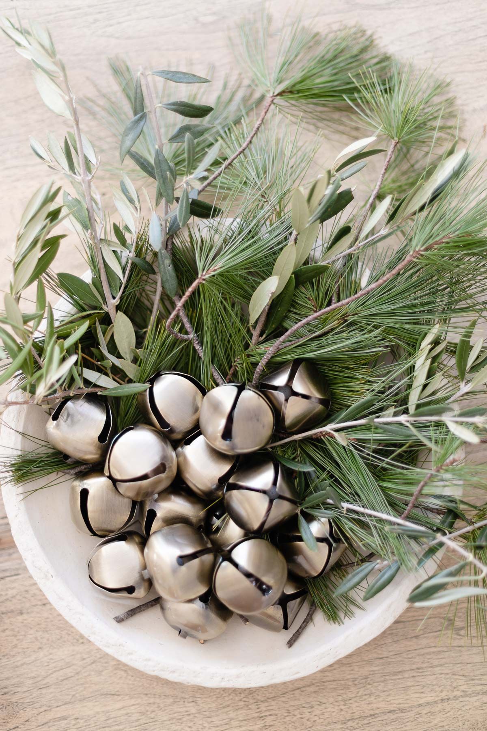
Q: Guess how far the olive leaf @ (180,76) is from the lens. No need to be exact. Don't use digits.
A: Six hundred millimetres.
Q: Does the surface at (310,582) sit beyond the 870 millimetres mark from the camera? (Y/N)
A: N.
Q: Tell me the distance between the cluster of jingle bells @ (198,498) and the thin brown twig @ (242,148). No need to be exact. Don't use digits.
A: Three hundred four millimetres.
